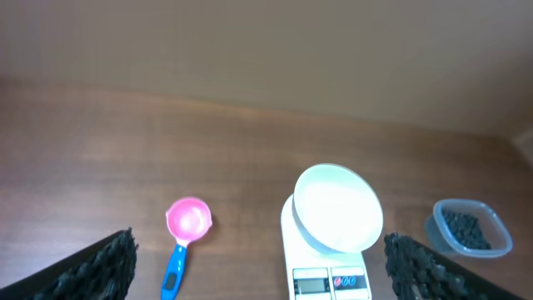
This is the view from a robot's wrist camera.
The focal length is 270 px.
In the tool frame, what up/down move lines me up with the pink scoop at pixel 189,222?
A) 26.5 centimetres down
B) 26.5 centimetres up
A) 26.5 centimetres down
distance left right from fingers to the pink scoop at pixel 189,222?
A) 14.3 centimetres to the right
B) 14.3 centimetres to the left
B) 14.3 centimetres to the left
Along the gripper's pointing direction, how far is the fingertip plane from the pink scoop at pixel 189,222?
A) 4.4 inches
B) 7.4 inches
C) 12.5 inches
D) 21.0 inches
C) 12.5 inches
